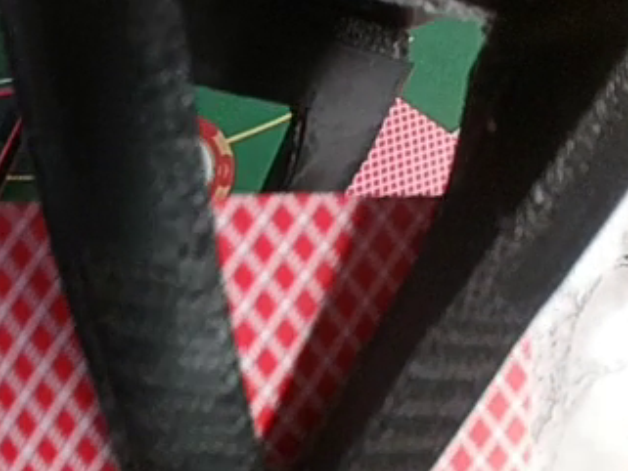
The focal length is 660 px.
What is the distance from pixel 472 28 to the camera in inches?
10.02

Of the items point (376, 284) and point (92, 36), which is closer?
point (92, 36)

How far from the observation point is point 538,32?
0.176ft

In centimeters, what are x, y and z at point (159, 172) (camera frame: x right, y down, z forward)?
(-1.0, -0.4, 4.2)

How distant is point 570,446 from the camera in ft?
0.769

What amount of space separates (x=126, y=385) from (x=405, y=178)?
20.1 cm

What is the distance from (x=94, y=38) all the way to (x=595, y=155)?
0.039 m

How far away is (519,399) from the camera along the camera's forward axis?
2.44 inches

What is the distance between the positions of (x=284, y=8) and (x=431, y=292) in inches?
2.67

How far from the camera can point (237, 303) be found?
5.8 cm

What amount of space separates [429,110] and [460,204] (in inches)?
7.72

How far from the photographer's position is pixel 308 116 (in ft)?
0.362

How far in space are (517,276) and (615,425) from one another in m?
0.224

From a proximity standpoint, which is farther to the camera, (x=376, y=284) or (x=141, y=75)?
(x=376, y=284)

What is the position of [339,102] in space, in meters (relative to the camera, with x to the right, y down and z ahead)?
(0.005, -0.023, 0.112)

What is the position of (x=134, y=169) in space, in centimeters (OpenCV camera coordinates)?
(-1.1, -0.4, 4.1)

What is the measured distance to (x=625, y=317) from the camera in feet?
0.806

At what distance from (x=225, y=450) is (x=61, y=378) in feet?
0.055

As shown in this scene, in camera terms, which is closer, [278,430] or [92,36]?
[92,36]

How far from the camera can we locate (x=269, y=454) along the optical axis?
0.057m

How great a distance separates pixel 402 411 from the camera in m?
0.054
